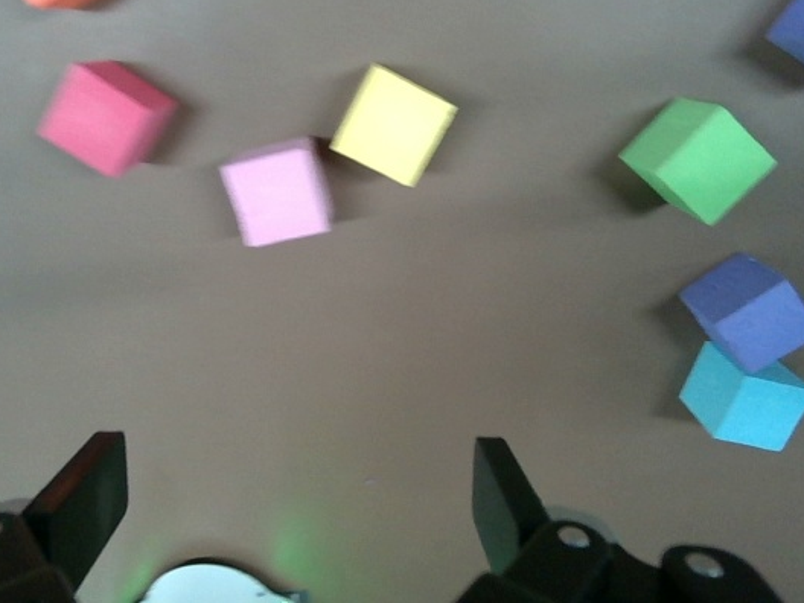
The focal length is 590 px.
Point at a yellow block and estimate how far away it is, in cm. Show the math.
Pixel: (396, 122)
Edge pixels: (352, 105), (436, 148)
Span in pixels = √((436 − 352)² + (148 − 105)²) = 94 px
Real span ≈ 6.5 cm
Depth = focal length × real span ÷ span in pixels = 590 × 6.5 ÷ 94 = 40.8 cm
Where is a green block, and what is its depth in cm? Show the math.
Pixel: (696, 157)
Edge pixels: (656, 116), (739, 199)
Span in pixels = √((739 − 656)² + (199 − 116)²) = 117 px
Real span ≈ 8.4 cm
Depth = focal length × real span ÷ span in pixels = 590 × 8.4 ÷ 117 = 42.4 cm
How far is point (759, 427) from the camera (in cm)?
47.6
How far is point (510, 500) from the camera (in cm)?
11.9
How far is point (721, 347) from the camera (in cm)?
47.7
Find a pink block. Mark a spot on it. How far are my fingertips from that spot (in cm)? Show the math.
Where the fingertips would meet: at (301, 467), depth ≈ 16.4 cm
Pink block: at (108, 116), depth ≈ 41.2 cm
Forward = object depth − fingertip depth = 41.2 − 16.4 = 24.8 cm
Right of the fingertips ≈ -15.0 cm
Down from the fingertips ≈ -15.2 cm
Straight-line distance = √(forward² + right² + down²) = √(24.8² + (-15.0)² + (-15.2)²) = 32.7 cm
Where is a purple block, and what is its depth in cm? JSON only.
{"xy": [748, 306], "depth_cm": 44.0}
